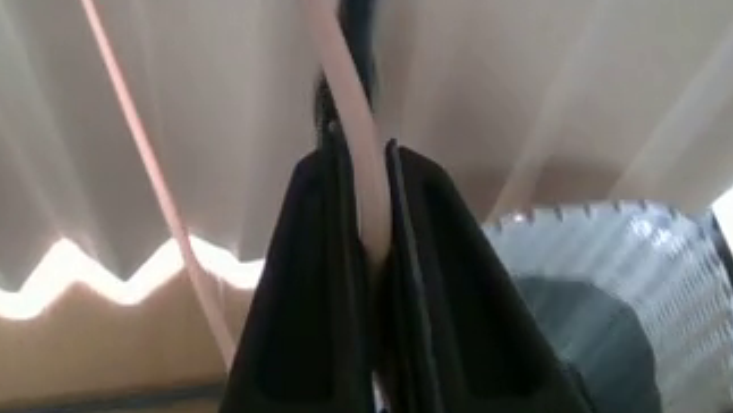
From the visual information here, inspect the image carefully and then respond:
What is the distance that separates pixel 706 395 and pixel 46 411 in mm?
824

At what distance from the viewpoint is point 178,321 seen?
1.082 m

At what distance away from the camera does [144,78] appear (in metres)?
0.807

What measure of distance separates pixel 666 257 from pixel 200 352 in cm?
63.7

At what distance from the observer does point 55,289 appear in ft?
3.526

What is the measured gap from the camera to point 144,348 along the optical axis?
1.055 metres

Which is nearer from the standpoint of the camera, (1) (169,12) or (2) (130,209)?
(1) (169,12)

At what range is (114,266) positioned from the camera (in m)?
1.101

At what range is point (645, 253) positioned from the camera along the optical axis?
826 mm

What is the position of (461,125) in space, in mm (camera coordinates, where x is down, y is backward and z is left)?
(-115, -1060, -135)

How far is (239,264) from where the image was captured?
1.161 meters

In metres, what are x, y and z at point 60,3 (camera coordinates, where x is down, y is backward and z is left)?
(-0.192, -0.676, 0.289)

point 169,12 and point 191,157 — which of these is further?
point 191,157

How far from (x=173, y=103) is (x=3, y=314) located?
0.452 metres

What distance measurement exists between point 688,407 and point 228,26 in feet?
2.064

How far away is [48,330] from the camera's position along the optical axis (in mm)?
1047

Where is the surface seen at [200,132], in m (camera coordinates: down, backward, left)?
(-0.095, -0.938, 0.212)

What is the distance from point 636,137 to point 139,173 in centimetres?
73.0

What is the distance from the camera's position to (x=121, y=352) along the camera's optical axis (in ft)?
3.442

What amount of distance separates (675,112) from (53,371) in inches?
37.97
